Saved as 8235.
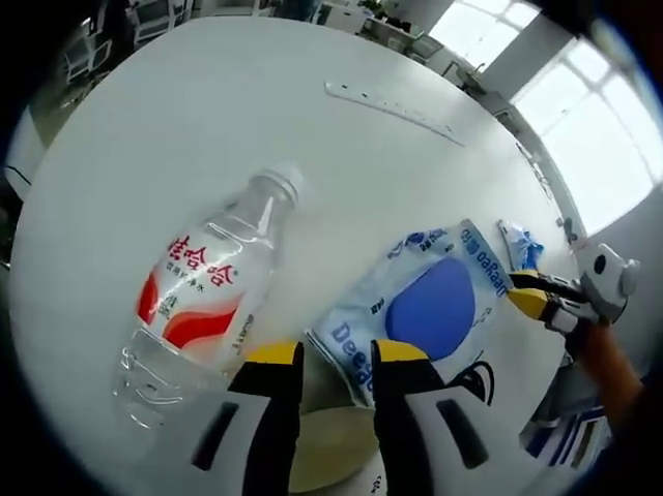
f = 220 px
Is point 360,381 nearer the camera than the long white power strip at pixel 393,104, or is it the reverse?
Point 360,381.
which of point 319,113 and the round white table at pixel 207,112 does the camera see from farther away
Point 319,113.
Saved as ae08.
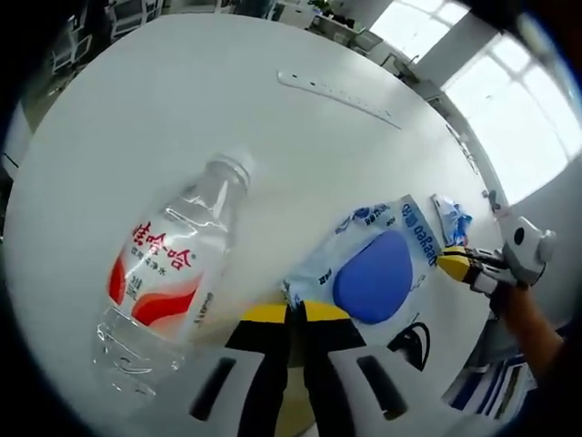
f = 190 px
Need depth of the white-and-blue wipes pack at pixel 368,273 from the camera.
0.153 m.
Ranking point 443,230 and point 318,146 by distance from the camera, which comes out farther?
Point 443,230.
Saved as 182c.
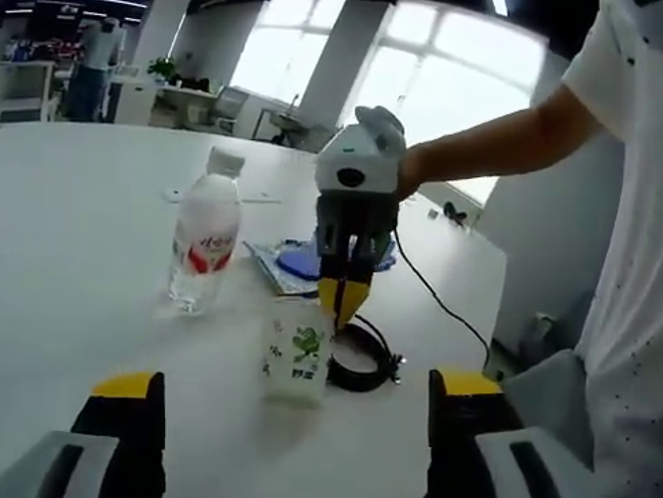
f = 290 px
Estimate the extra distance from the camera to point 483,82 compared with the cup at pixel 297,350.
1.831 m.
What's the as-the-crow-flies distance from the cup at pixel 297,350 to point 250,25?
5.167 m.
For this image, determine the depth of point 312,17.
2.967 m.
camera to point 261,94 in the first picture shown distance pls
0.200 m.
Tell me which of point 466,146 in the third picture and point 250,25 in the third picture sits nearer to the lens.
Point 466,146 in the third picture.
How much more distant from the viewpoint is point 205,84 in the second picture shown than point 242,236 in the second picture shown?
0.044 m.
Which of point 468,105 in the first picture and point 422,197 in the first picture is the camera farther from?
Point 468,105 in the first picture.
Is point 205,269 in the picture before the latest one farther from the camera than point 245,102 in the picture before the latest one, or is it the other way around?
Point 245,102 in the picture before the latest one.
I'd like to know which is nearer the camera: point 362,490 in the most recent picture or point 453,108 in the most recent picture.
Point 362,490 in the most recent picture.
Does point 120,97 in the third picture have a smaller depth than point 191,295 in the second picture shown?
Nope.
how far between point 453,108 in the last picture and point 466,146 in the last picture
2.514 m.
